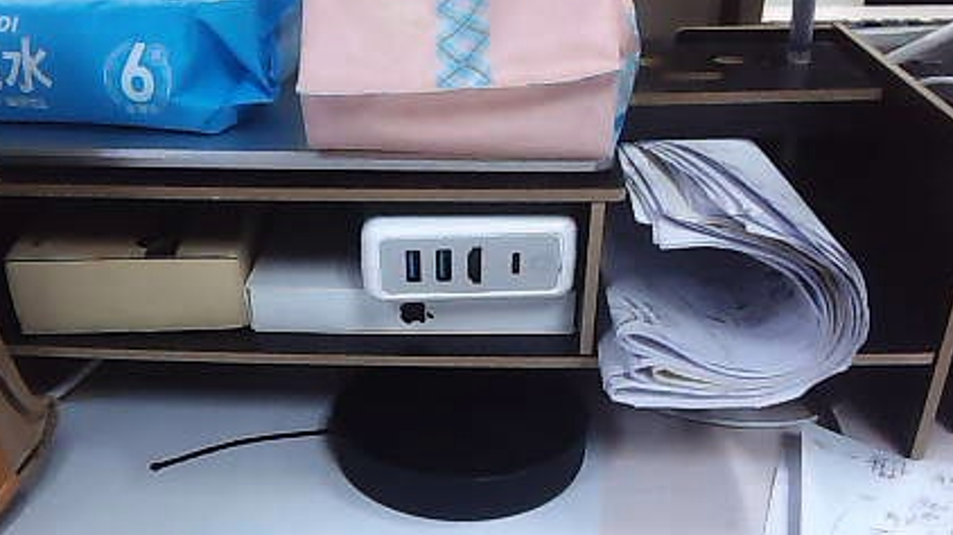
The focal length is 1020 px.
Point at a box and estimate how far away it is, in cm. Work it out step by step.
Position in the image: (163, 272)
Opposite edges: (7, 270), (249, 270)
Span in pixels = 249 - 7 = 242 px
True span: about 9.4 cm
Depth = focal length * true span / span in pixels = 1020 * 9.4 / 242 = 39.6 cm
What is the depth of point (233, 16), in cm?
36.5
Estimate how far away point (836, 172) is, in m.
0.458
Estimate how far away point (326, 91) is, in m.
0.334
